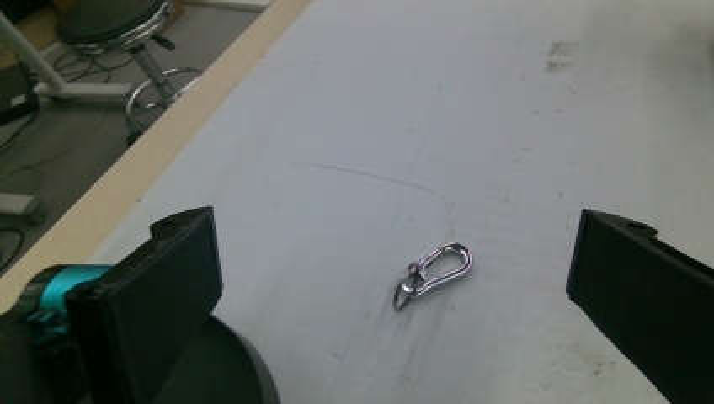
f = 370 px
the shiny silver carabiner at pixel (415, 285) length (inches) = 2.1
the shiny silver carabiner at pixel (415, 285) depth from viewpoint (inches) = 8.6
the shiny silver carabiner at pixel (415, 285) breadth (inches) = 0.7
